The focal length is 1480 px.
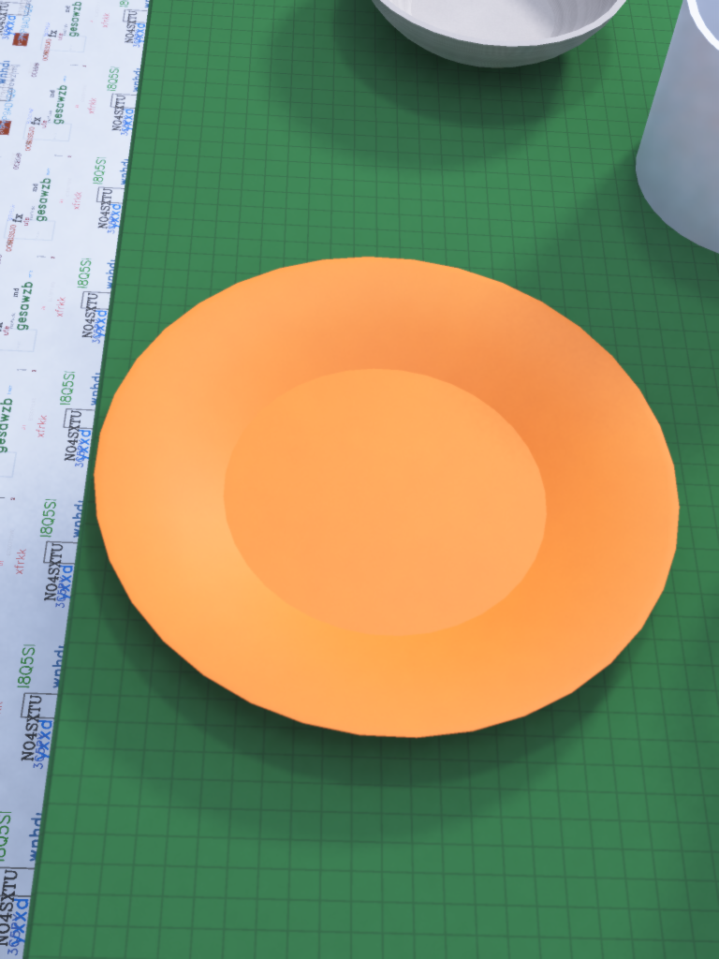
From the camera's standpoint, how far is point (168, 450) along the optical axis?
1.571 feet

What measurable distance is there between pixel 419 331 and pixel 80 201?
1.264m

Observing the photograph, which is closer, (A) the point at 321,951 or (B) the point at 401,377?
(A) the point at 321,951

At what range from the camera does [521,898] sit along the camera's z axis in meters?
0.413

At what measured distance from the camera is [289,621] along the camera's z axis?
45.1cm

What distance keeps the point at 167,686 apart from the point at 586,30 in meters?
0.315

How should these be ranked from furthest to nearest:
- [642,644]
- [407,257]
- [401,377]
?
1. [407,257]
2. [401,377]
3. [642,644]

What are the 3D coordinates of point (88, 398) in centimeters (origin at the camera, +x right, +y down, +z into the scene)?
(-28.2, -8.4, 154.2)

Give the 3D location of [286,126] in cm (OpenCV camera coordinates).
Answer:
(-2.9, -14.0, 58.9)

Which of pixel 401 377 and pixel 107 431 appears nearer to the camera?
pixel 107 431

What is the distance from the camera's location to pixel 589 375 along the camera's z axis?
50.6cm

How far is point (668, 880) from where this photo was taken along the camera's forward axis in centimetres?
41.9

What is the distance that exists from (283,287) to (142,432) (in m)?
0.078

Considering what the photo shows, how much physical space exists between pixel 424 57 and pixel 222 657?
30.3 cm

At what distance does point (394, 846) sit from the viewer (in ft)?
1.375

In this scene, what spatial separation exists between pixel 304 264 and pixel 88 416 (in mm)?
1039

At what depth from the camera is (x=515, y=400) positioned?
50.7 centimetres

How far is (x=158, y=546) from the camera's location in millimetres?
455

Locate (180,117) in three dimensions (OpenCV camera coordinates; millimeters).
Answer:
(-71, -144, 588)

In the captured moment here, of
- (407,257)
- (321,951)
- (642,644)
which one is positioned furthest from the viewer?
(407,257)

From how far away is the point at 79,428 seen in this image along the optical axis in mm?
1519

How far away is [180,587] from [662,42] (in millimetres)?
345
